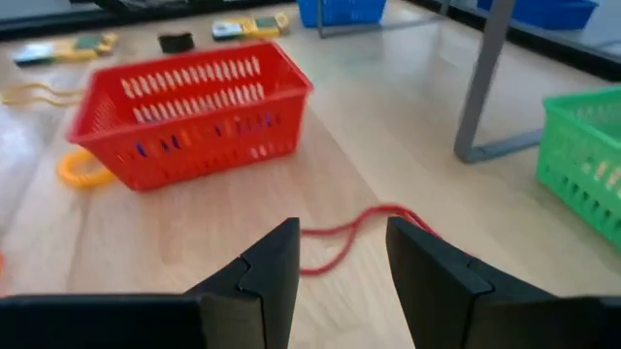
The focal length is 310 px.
[INFO] range to the red basket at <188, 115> from gripper tips: 13.3cm
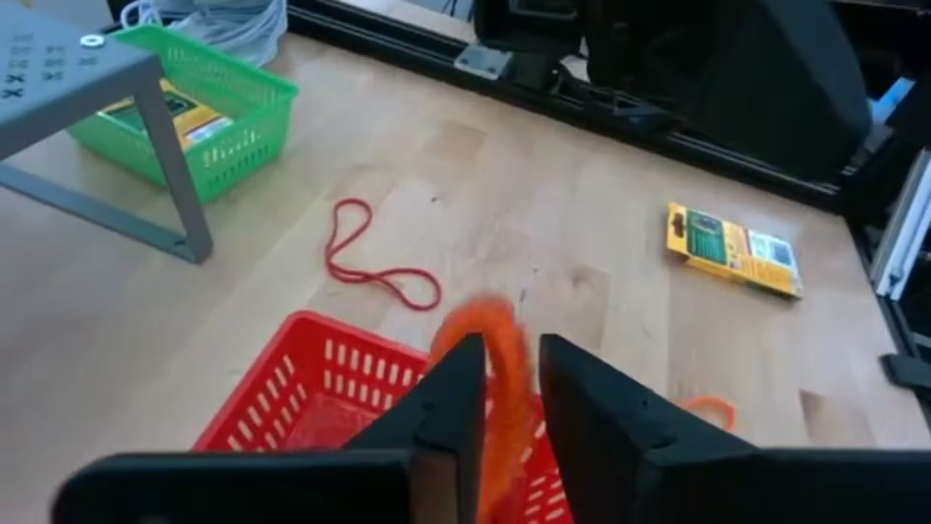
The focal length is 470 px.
[INFO] range to the red basket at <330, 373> from gripper tips: 16.0cm
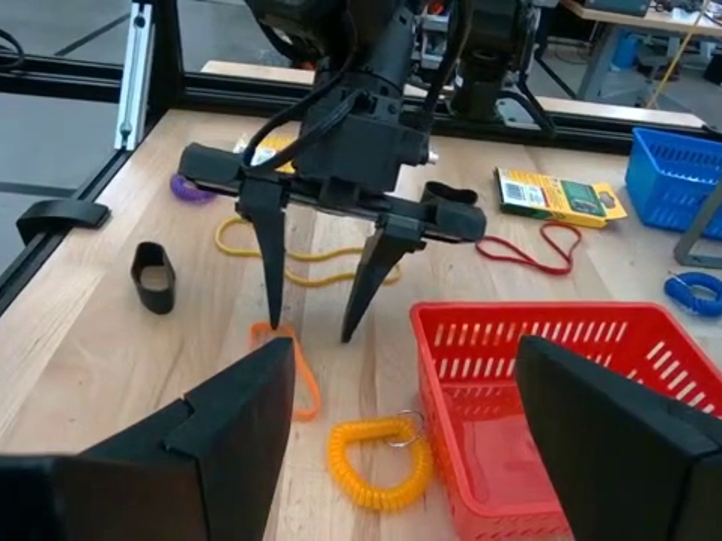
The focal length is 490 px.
[INFO] range to the blue coil at <707, 307> from gripper tips: 36.4cm
